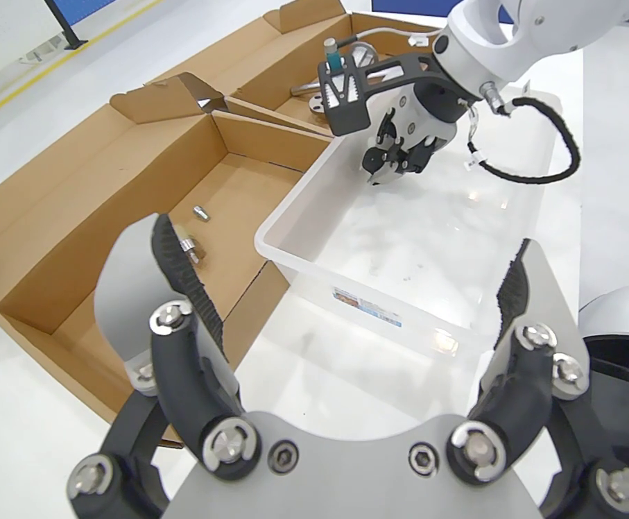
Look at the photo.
- i need the depth for point x=28, y=506
A. 29.1 cm
B. 17.1 cm
- A
- Figure out whether point x=197, y=107 or point x=610, y=62 is nearer the camera.
A. point x=610, y=62
B. point x=197, y=107
- B
- What distance separates point x=268, y=118 from the camera?
A. 42.2 cm
B. 85.3 cm
- A
- Estimate how far from the lens point x=539, y=467 is.
A. 22.8 cm
B. 47.4 cm
- A
